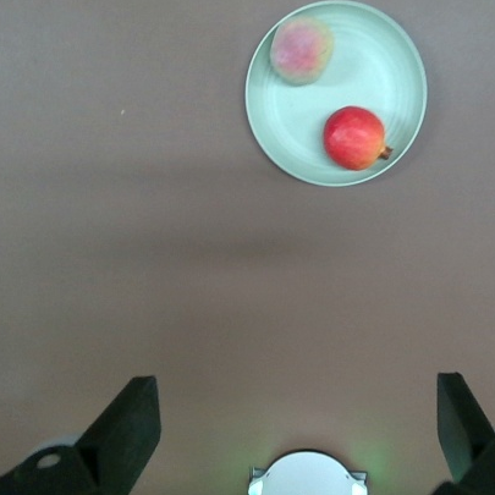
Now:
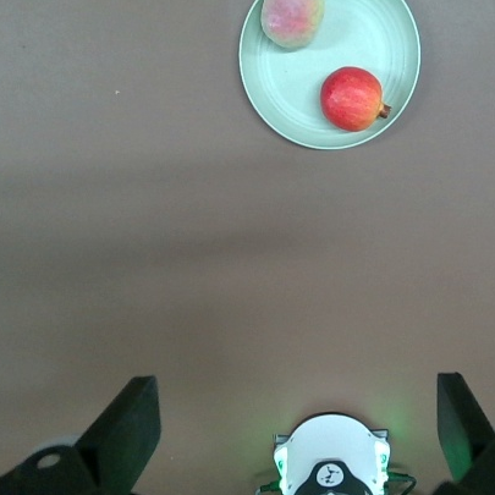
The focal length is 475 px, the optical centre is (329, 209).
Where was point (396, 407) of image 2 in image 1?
[377, 450]
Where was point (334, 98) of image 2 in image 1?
[336, 136]
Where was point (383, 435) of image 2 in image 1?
[361, 478]
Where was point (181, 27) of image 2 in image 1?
[191, 54]
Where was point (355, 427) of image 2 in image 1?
[333, 467]
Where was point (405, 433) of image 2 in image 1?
[383, 477]
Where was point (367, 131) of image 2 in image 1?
[367, 171]
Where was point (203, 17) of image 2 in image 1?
[214, 46]
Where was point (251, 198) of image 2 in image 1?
[246, 227]
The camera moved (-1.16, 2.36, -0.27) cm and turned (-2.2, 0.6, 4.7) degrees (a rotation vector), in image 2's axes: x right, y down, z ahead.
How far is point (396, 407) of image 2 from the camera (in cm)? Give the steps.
In image 1: (377, 450)
Lens distortion: small
Without the rotation = (377, 450) rotated by (2.2, -0.6, -4.7) degrees = (390, 423)
Parallax in y = 423 − 407 = 16 px
Pixels from centre = 423 − 209 = 214 px
Depth = (focal length × move down − pixels from centre × move ahead) ÷ parallax = (475 × 2.36 − 214 × (-0.27)) ÷ 16 = (1121 − (-57.78)) ÷ 16 = 1178.78 ÷ 16 = 73.7 cm
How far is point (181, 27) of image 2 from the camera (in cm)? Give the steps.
In image 1: (191, 54)
Lens distortion: small
Without the rotation = (191, 54) rotated by (2.2, -0.6, -4.7) degrees = (171, 45)
Parallax in y = 45 − 27 = 18 px
Pixels from centre = 45 − 209 = -164 px
Depth = (focal length × move down − pixels from centre × move ahead) ÷ parallax = (475 × 2.36 − (-164) × (-0.27)) ÷ 18 = (1121 − 44.28) ÷ 18 = 1076.72 ÷ 18 = 59.8 cm
